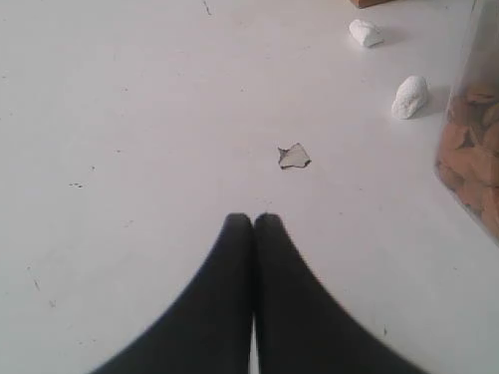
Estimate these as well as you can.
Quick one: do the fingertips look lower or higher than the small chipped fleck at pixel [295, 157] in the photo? In the photo, the fingertips appear lower than the small chipped fleck at pixel [295, 157].
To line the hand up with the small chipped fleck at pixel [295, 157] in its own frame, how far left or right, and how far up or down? The in-plane displacement from the gripper axis to the small chipped fleck at pixel [295, 157] amounts to 0.030 meters right and 0.063 meters down.
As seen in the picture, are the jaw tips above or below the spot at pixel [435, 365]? In the picture, the jaw tips are above the spot at pixel [435, 365].
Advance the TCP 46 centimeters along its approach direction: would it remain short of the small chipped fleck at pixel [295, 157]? No
